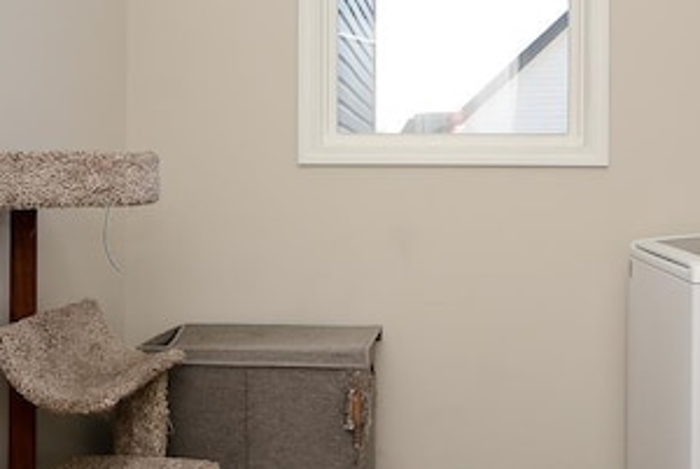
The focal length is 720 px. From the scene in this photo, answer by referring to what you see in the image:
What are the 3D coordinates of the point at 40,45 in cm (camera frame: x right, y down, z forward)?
(-73, -46, 177)

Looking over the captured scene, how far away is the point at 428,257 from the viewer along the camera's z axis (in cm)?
213

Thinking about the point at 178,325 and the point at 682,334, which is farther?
the point at 178,325

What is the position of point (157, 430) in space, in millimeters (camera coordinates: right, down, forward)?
(-428, 440, 1729)

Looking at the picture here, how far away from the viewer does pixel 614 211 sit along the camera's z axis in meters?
2.04

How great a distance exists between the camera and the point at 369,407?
196 centimetres

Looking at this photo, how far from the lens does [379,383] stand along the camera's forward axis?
217 centimetres

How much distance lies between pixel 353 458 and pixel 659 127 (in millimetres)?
1253

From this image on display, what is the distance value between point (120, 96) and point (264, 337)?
83 cm

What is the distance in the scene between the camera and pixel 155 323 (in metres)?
2.27

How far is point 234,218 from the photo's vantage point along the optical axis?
7.22 ft

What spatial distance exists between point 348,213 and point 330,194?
0.26 ft

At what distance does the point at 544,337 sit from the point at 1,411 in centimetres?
140

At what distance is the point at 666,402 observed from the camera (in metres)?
1.61

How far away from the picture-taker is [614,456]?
210cm

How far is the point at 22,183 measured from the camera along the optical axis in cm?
146

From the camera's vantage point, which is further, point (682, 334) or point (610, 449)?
point (610, 449)

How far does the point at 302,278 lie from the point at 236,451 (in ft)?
1.73

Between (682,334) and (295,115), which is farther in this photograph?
(295,115)

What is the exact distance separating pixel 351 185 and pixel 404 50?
47 cm

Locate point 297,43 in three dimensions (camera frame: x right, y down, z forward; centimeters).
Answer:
(-15, -57, 213)
